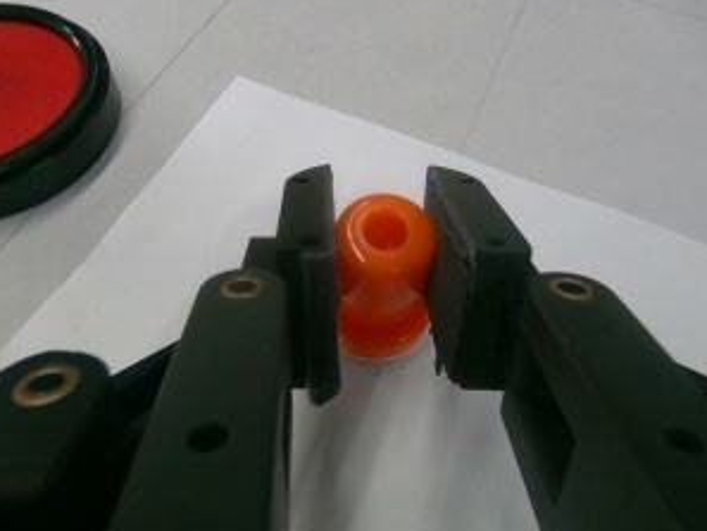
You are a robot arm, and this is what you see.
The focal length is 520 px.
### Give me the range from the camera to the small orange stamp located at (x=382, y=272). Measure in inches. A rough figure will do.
4 in.

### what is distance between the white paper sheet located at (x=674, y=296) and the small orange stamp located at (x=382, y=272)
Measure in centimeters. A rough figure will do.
That's roughly 8 cm.

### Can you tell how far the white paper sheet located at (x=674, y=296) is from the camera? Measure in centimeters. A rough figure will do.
Roughly 12 cm from the viewpoint.

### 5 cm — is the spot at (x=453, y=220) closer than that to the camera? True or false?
false

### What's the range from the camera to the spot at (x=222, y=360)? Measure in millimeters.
Maybe 60 mm.

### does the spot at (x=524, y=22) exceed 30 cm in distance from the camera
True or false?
false

